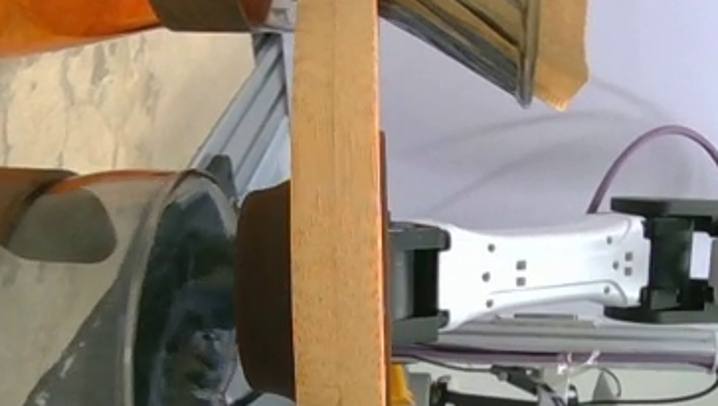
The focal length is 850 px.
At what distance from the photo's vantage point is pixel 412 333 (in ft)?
1.56

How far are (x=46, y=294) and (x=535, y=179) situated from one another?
679 mm

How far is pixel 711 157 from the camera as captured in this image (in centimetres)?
74.3

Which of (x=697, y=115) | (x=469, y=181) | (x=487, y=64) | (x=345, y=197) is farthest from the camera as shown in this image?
(x=469, y=181)

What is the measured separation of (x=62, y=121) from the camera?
1.285ft

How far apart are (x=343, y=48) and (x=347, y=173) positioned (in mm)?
20

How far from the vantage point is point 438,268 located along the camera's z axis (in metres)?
0.49

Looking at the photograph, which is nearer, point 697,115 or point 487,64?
point 487,64

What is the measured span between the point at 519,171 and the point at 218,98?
298mm

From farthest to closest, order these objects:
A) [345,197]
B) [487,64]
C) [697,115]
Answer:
[697,115] > [487,64] > [345,197]

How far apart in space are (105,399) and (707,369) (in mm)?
792

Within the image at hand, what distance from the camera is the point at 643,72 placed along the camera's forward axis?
2.363ft

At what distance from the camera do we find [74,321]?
0.14 meters

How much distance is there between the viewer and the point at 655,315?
0.60 metres

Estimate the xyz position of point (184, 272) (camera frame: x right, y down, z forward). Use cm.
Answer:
(-3.1, 1.3, 15.3)

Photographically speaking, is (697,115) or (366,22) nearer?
(366,22)

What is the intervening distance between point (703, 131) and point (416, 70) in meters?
0.26

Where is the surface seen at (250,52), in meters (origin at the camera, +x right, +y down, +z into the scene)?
(-0.084, -0.115, 0.697)

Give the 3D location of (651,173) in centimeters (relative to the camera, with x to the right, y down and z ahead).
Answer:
(26.5, -2.6, 76.1)

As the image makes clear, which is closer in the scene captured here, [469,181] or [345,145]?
[345,145]

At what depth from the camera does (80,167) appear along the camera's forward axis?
40.8 centimetres

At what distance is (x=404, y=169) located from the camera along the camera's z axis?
2.626 feet
